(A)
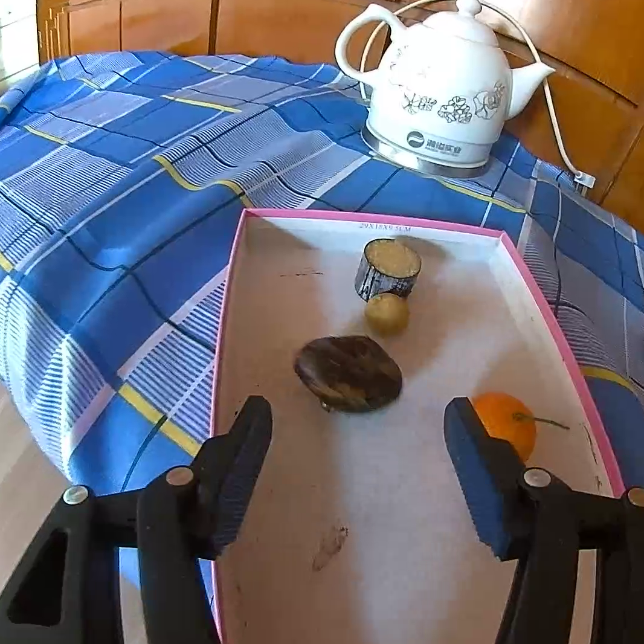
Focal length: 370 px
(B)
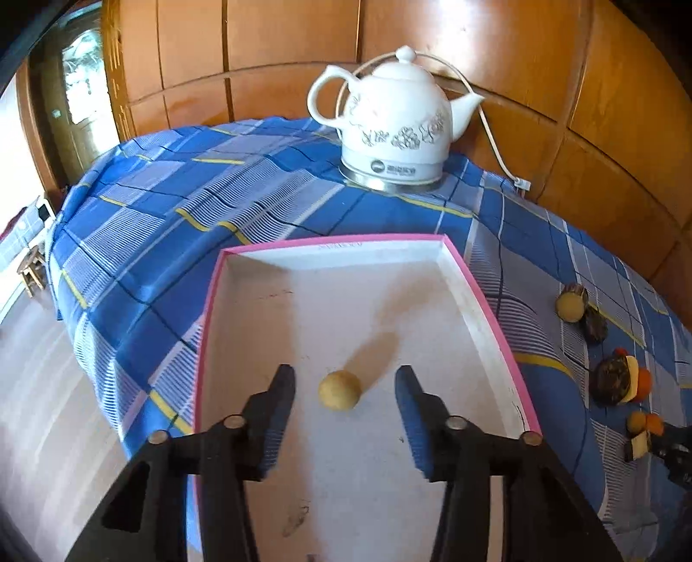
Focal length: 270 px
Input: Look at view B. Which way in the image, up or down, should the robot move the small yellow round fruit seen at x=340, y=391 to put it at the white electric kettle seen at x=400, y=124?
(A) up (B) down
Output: (A) up
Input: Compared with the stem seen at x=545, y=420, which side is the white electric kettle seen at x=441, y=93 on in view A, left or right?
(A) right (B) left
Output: (B) left
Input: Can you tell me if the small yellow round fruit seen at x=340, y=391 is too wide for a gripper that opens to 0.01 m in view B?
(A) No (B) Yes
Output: (B) Yes
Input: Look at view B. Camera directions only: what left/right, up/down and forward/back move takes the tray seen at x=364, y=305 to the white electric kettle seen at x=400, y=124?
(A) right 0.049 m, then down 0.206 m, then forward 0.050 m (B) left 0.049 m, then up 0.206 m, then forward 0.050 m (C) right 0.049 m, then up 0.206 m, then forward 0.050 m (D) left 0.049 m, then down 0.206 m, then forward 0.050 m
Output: (C) right 0.049 m, then up 0.206 m, then forward 0.050 m
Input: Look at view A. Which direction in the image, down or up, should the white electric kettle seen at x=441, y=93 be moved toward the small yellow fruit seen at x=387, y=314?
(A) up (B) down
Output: (B) down
